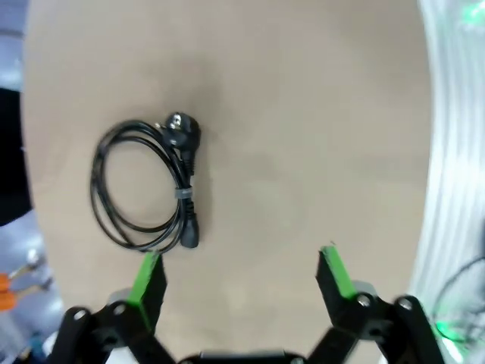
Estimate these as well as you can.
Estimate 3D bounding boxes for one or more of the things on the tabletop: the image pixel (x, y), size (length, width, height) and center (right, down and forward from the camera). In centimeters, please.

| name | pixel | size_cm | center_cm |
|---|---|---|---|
| coiled black power cable | [176, 142] | [17.8, 17.4, 3.7] | [-13.1, 1.2, 31.6] |

